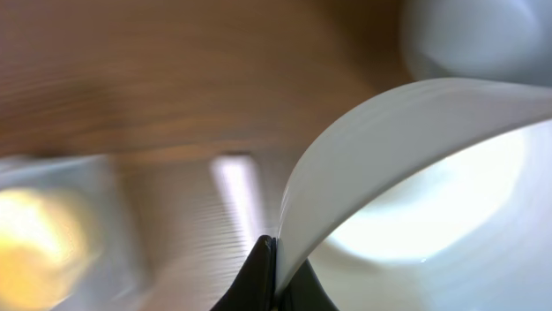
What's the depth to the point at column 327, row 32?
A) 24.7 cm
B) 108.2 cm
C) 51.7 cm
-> A
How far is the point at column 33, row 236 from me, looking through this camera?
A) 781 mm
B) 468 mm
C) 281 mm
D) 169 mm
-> C
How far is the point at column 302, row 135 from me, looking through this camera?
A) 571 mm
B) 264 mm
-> B
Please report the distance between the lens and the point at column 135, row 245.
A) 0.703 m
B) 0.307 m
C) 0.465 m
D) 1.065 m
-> B
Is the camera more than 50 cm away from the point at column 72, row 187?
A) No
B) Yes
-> A
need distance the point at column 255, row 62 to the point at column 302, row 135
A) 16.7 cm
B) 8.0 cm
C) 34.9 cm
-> B
